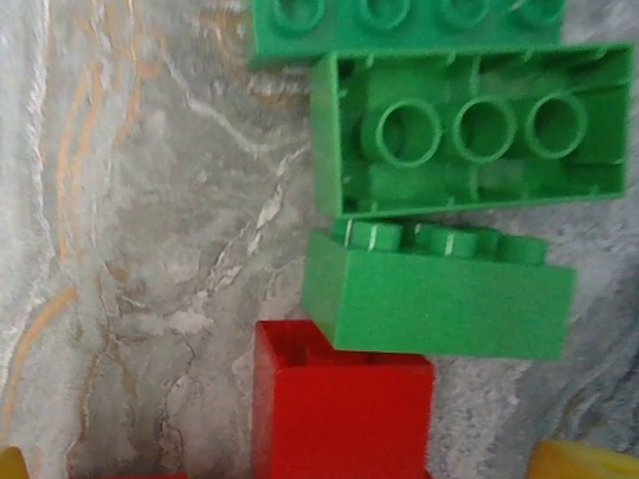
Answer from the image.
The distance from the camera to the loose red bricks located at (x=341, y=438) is 0.10 m.
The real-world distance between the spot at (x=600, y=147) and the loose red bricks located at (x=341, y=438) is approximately 0.08 m.
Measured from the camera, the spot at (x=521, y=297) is 0.11 m away.
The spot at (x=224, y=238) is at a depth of 0.12 m.
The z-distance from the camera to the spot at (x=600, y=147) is 0.12 m.
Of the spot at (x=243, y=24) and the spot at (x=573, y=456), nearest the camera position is the spot at (x=573, y=456).
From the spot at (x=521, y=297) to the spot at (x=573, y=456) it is 0.03 m.
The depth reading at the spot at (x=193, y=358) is 0.13 m.
